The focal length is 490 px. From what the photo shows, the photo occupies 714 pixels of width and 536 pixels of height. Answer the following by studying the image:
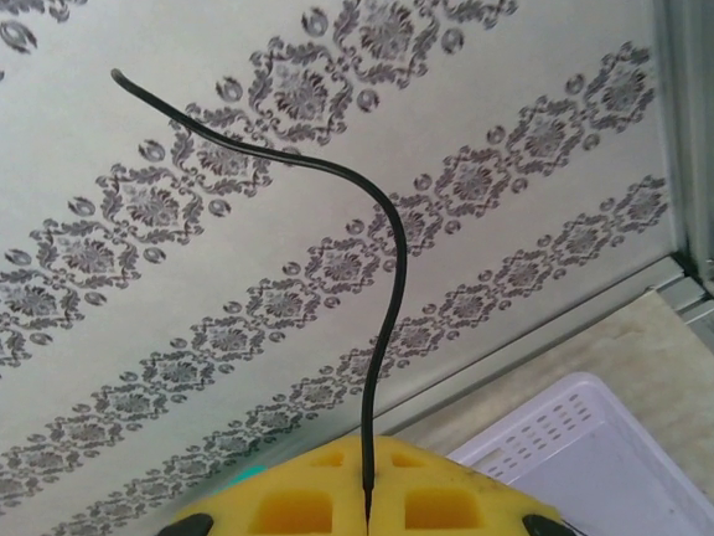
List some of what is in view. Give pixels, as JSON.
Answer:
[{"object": "black strand", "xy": [401, 259]}]

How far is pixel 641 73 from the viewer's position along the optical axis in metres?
0.33

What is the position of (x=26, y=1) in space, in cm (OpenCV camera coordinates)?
(-15.2, -12.2, 22.7)

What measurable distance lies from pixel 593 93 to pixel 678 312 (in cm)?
24.4

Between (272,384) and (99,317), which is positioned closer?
(99,317)

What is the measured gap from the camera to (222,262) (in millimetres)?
359

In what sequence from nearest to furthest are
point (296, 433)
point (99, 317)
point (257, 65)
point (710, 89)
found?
point (257, 65)
point (710, 89)
point (99, 317)
point (296, 433)

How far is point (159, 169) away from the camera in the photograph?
0.980 feet

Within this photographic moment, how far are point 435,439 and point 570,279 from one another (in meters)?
0.21

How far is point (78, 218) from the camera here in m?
0.31

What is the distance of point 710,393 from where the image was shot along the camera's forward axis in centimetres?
38.6

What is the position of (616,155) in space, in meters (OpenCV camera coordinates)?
(0.204, -0.088, 0.378)

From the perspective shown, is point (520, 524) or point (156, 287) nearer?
point (520, 524)

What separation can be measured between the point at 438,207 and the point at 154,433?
35.9 centimetres

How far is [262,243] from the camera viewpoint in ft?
1.17

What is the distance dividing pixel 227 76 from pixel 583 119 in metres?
0.25

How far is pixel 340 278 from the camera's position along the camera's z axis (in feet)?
1.32

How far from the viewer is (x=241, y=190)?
322mm
